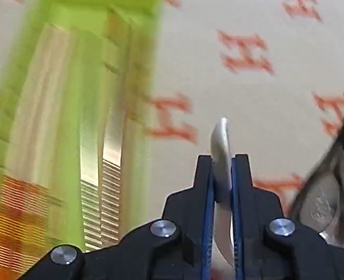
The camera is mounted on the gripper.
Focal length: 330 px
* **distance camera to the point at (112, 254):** 8.1 centimeters
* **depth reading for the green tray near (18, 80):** 24.8 centimeters
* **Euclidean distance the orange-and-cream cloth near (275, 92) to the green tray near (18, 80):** 23.3 centimeters
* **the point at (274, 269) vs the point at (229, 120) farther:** the point at (229, 120)
